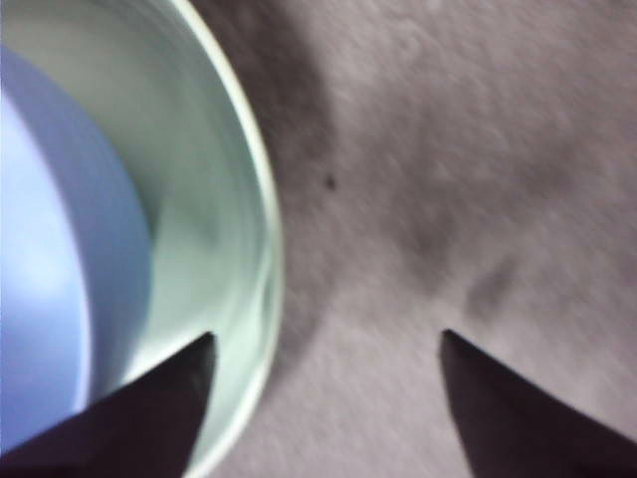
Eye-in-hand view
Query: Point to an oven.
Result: I can't see the oven here.
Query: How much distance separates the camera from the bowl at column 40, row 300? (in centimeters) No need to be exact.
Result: About 16 cm from the camera.
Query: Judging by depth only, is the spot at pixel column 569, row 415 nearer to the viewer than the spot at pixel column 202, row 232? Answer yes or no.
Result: yes
